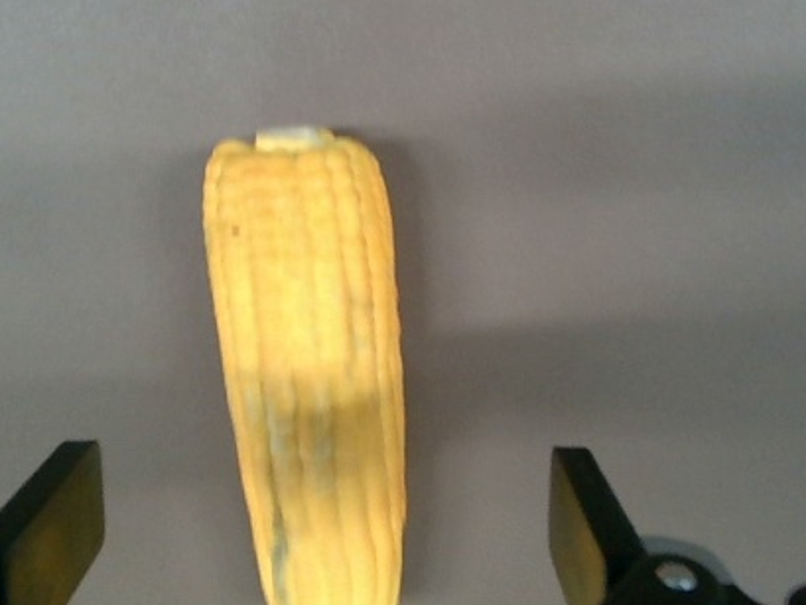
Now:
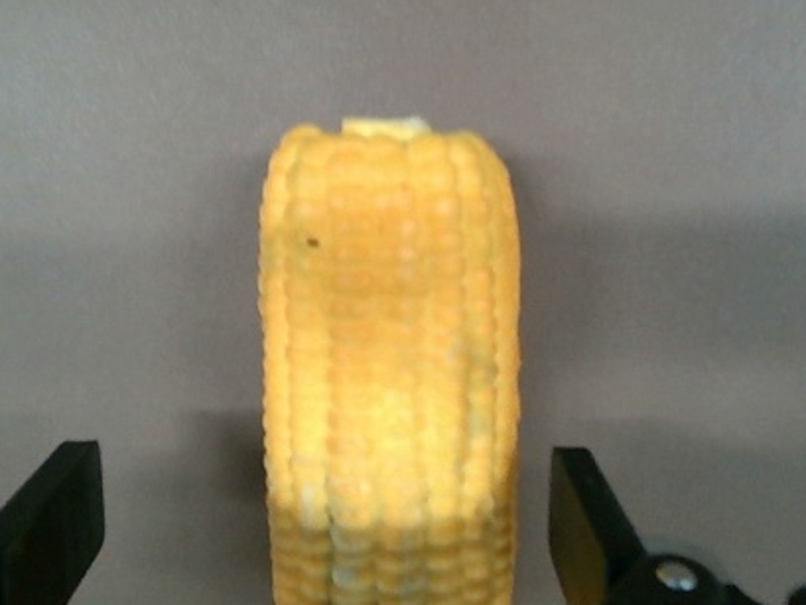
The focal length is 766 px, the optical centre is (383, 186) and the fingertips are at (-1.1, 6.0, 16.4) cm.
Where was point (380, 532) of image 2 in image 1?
[299, 419]
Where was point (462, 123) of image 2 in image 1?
[353, 116]
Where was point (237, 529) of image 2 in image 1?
[210, 431]
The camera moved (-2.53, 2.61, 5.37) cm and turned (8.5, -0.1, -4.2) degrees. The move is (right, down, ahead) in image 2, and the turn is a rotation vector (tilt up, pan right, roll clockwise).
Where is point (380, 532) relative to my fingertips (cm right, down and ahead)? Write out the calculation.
Same point in image 1: (299, 419)
Lens distortion: small
With the camera's turn undone = (299, 419) rotated by (-8.5, 0.1, 4.2) degrees = (273, 543)
Shift in x = 273 - 380 = -107 px
Pixels from centre = 273 - 383 = -110 px
Depth = (focal length * move right - pixels from centre * move ahead) / shift = (766 * (-2.53) - (-110) * 5.37) / (-107) = (-1937.98 - (-590.7)) / (-107) = -1347.28 / (-107) = 12.6 cm
Right of the camera = (x - centre x) * depth / focal length = (380 - 383) * 12.6 / 766 = 0.0 cm
Down from the camera = (y - centre y) * depth / focal length = (532 - 186) * 12.6 / 766 = 5.7 cm
From the fingertips = (right, down, depth) - fingertips = (0.0, 5.7, 12.6) - (-1.1, 6.0, 16.4) = (1.1, -0.3, -3.8) cm
Between the fingers? maybe
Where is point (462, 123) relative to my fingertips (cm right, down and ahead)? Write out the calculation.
Same point in image 1: (353, 116)
Lens distortion: small
With the camera's turn undone = (353, 116) rotated by (-8.5, 0.1, 4.2) degrees = (355, 228)
Shift in x = 355 - 462 = -107 px
Pixels from centre = 355 - 383 = -28 px
Depth = (focal length * move right - pixels from centre * move ahead) / shift = (766 * (-2.53) - (-28) * 5.37) / (-107) = (-1937.98 - (-150.36)) / (-107) = -1787.62 / (-107) = 16.7 cm
Right of the camera = (x - centre x) * depth / focal length = (462 - 383) * 16.7 / 766 = 1.7 cm
Down from the camera = (y - centre y) * depth / focal length = (123 - 186) * 16.7 / 766 = -1.4 cm
From the fingertips = (right, down, depth) - fingertips = (1.7, -1.4, 16.7) - (-1.1, 6.0, 16.4) = (2.8, -7.4, 0.3) cm
Between the fingers? no
